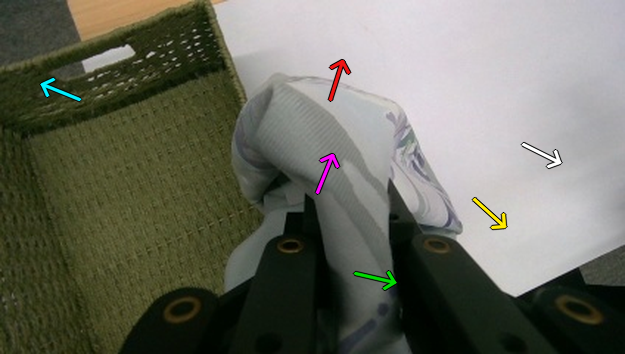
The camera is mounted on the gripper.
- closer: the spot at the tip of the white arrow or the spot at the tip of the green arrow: spot at the tip of the green arrow
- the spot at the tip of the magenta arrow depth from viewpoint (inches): 2.9
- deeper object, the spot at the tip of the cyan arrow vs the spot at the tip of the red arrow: spot at the tip of the red arrow
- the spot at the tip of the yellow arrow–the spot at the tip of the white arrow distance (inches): 4.7
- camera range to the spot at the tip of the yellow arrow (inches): 16.4
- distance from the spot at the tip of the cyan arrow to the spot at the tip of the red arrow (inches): 12.9
